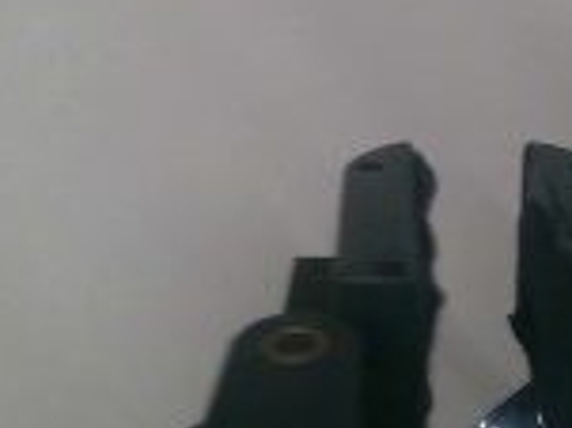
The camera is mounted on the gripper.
Prompt: Which of the two, the point at (479, 399) or the point at (342, 293), is further from the camera?
Response: the point at (479, 399)

Prompt: Which is the far one, the point at (388, 399) or the point at (475, 293)?
Response: the point at (475, 293)

Prompt: Give me the depth of the point at (115, 229).
Response: 147 mm

Prompt: I'm trying to tell which is farther from the camera, the point at (403, 229) or the point at (107, 407).
Response: the point at (107, 407)

